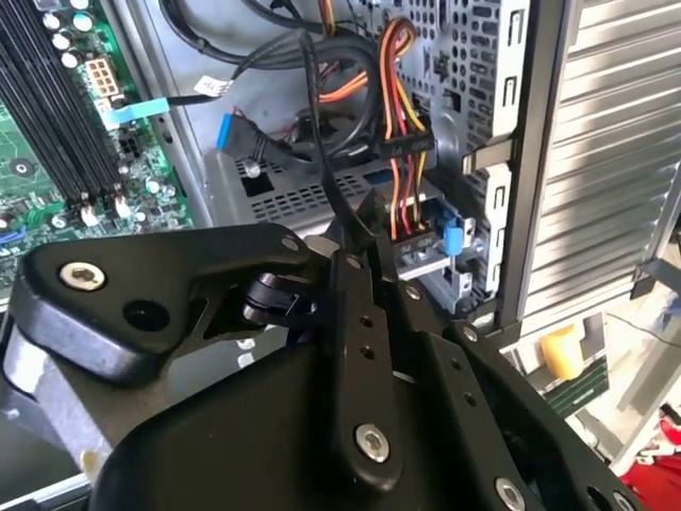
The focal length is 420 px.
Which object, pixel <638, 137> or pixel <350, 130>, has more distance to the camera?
pixel <638, 137>
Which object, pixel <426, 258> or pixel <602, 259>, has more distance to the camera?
pixel <602, 259>
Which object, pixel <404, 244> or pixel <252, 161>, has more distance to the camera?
pixel <252, 161>
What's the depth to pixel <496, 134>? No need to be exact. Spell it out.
seventeen centimetres
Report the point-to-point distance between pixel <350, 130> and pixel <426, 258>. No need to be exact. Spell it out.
eight centimetres
